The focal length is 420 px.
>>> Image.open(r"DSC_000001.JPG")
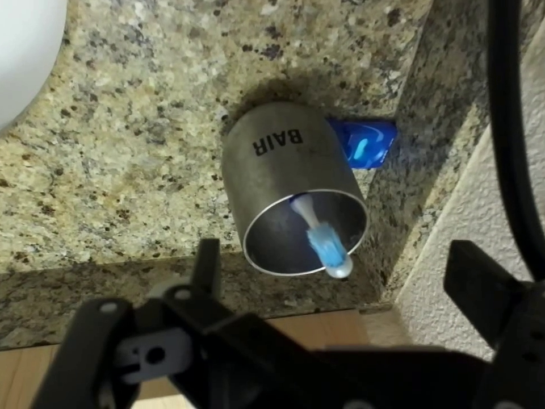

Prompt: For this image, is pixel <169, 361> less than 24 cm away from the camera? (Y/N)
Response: Y

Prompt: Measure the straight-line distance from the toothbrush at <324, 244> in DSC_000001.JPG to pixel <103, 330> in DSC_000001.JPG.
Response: ~8.7 cm

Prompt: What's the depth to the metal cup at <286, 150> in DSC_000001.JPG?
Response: ~24.4 cm

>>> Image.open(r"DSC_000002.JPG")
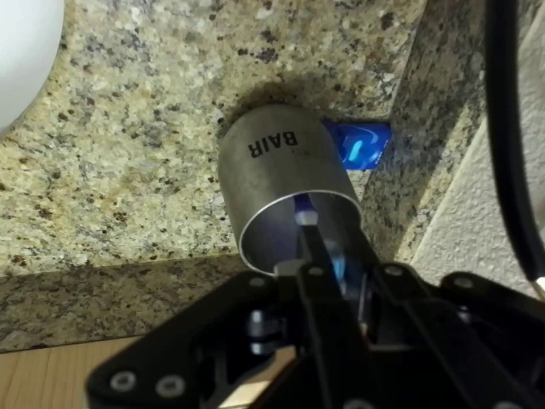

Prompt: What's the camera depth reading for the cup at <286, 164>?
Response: ~24.1 cm

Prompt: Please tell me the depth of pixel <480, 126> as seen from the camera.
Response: ~25.7 cm

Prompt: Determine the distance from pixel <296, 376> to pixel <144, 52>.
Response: ~23.9 cm

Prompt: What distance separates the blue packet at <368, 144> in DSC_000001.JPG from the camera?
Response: ~32.5 cm

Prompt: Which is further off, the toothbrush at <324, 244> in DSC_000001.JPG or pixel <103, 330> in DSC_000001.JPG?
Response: the toothbrush at <324, 244> in DSC_000001.JPG

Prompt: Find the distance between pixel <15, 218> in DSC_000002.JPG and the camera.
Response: ~34.1 cm

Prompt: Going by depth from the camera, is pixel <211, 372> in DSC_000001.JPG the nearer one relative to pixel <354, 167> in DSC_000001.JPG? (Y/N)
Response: Y

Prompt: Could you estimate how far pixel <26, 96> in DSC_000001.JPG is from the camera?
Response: ~27.2 cm

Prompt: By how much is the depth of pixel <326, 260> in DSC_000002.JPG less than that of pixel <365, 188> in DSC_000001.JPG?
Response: 24.6 cm

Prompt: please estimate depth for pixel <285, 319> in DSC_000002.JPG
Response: ~12.2 cm

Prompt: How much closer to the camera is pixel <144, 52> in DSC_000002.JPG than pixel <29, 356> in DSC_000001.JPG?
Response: 6.3 cm

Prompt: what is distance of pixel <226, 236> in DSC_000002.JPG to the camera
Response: ~40.1 cm

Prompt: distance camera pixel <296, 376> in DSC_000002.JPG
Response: ~8.8 cm

